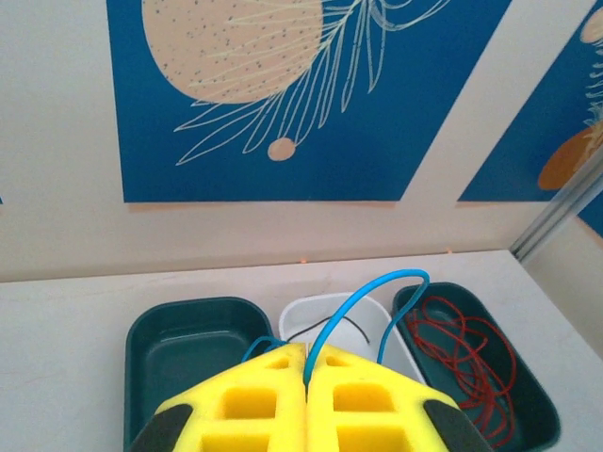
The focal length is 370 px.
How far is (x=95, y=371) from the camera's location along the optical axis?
16.89 inches

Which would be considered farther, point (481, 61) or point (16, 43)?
point (481, 61)

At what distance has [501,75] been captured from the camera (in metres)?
0.489

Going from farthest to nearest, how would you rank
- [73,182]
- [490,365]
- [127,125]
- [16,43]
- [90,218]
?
[490,365], [90,218], [73,182], [127,125], [16,43]

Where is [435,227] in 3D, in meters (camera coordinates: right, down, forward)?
(0.254, 0.004, 0.702)

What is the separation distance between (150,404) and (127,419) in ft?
0.248

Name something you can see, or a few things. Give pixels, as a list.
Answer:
- light blue cable (356, 296)

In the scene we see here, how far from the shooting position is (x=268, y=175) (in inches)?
19.55

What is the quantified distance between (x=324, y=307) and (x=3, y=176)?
0.412 metres

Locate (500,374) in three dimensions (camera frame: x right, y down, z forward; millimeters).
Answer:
(290, 218, 536)

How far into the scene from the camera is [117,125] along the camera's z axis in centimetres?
38.8

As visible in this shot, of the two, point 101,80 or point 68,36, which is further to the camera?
point 101,80

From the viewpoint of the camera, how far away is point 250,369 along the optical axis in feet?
0.252

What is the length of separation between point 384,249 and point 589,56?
417mm

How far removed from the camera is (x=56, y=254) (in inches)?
19.01

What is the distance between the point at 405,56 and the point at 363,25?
0.070 m

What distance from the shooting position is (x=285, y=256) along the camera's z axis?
0.631 m

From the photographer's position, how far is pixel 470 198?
66.7 centimetres
